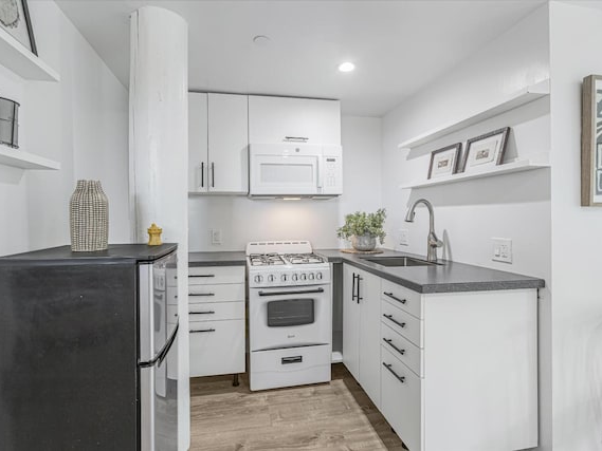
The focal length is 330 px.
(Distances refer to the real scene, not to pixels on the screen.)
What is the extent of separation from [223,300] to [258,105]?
1.63m

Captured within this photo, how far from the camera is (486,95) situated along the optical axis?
78.3 inches

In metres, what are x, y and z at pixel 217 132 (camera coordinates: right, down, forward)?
(-0.69, -0.76, 2.73)

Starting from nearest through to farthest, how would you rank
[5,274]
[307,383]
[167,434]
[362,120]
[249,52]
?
[5,274]
[167,434]
[249,52]
[307,383]
[362,120]

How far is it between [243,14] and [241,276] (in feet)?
5.52

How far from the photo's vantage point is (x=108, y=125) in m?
2.29

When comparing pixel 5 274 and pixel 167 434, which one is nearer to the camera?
pixel 5 274

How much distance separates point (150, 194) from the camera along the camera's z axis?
1.72 m

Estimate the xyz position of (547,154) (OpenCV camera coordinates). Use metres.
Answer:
(1.17, -0.34, 1.58)

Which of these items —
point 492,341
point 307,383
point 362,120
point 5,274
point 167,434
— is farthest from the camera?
point 362,120

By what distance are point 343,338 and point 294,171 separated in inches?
57.1

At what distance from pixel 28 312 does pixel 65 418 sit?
386 mm

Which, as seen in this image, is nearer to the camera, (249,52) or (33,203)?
(33,203)

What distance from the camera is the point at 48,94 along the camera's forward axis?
152cm

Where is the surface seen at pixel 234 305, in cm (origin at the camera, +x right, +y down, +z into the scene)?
(-50, 60, 249)

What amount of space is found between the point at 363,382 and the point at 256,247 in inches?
55.8

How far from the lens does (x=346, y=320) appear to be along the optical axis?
268cm

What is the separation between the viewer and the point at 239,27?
6.02ft

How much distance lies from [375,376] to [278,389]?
80 centimetres

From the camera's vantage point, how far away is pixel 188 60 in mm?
2218

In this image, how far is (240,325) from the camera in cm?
250

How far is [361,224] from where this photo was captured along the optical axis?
113 inches

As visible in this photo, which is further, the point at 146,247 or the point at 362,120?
the point at 362,120
